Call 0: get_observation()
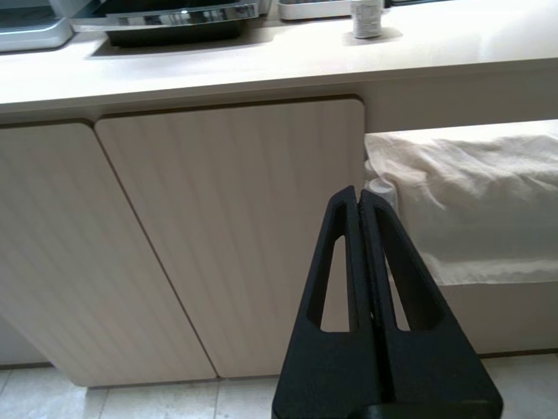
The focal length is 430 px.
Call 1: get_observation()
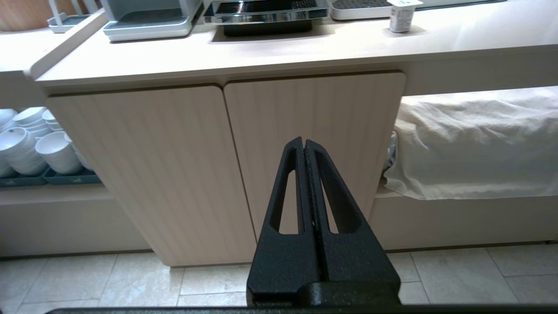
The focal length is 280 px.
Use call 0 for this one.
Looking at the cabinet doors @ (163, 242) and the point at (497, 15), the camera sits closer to the point at (497, 15).
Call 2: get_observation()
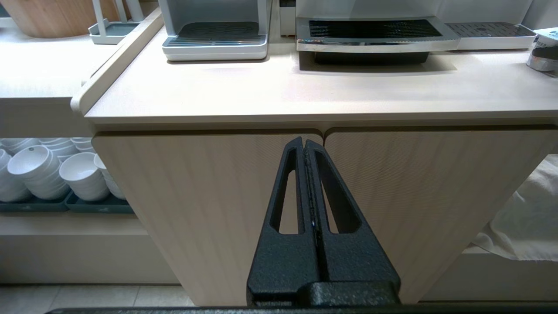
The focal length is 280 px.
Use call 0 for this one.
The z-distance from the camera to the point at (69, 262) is 86.4 cm.
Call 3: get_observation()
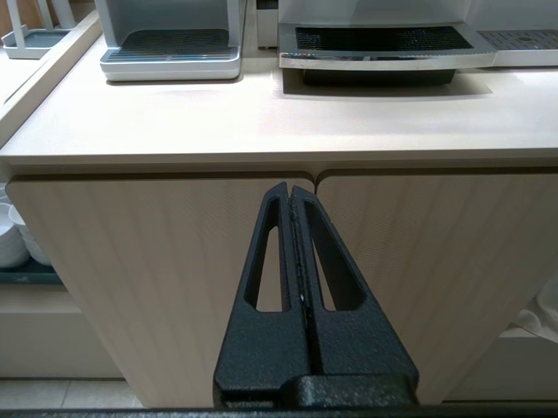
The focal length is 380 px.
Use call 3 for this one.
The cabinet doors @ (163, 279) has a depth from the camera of 60.2 cm.
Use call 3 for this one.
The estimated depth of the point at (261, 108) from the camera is 52.7 cm.
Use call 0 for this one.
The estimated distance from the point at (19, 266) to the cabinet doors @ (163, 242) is 30.3 cm.
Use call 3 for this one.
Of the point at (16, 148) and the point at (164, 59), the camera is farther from the point at (164, 59).
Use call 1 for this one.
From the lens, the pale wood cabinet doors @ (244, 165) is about 78.2 cm away.
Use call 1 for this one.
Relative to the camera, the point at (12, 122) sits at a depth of 106.0 cm.
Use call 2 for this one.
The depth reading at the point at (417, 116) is 45.1 cm.
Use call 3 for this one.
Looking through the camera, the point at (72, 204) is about 48.2 cm away.
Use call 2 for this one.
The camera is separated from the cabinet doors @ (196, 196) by 58.2 cm.
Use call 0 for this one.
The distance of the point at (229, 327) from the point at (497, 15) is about 84.2 cm.
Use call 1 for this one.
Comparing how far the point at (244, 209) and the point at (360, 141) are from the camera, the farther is the point at (244, 209).
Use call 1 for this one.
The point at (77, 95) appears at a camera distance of 61.3 cm.
